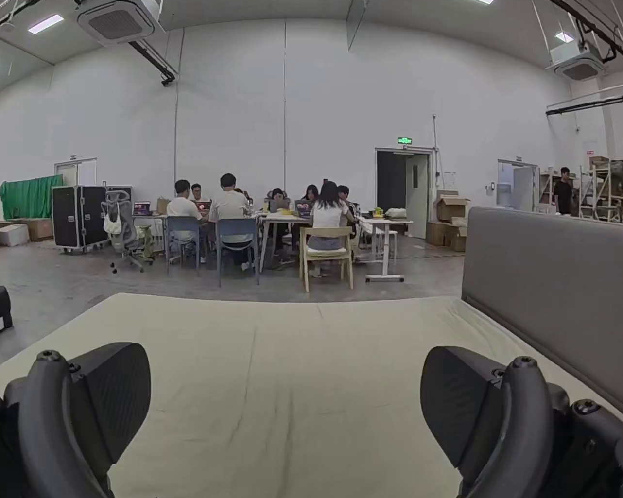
Camera-to-pixel (103, 98) range, in metres? Digits only.
5.07
Who is nearer to the camera, pixel (519, 248) or pixel (379, 265)?
pixel (519, 248)
Could you tell me how far apart pixel (159, 255) and pixel (312, 338) really are, in metres? Digits only.
3.95
